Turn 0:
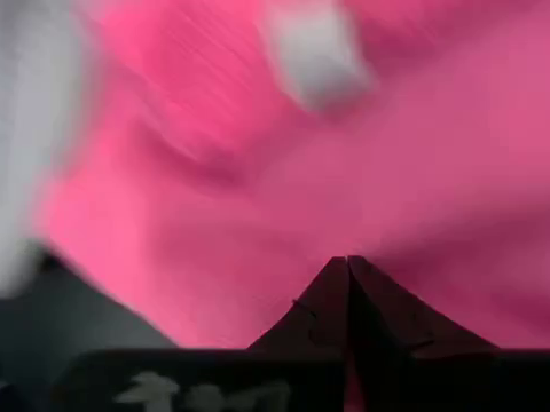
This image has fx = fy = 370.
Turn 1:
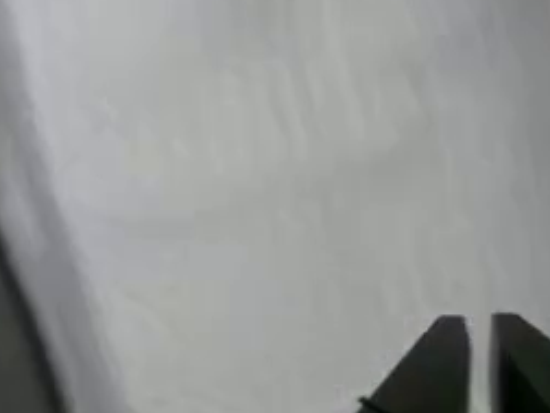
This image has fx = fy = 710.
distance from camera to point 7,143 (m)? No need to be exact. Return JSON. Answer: {"result_m": 0.20}
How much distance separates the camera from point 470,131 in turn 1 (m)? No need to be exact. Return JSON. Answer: {"result_m": 0.21}
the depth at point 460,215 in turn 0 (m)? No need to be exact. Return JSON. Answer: {"result_m": 0.10}
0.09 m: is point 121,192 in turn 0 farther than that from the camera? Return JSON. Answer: {"result": true}
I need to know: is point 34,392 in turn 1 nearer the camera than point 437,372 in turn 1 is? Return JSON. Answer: {"result": false}
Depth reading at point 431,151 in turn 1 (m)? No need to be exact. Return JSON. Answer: {"result_m": 0.21}
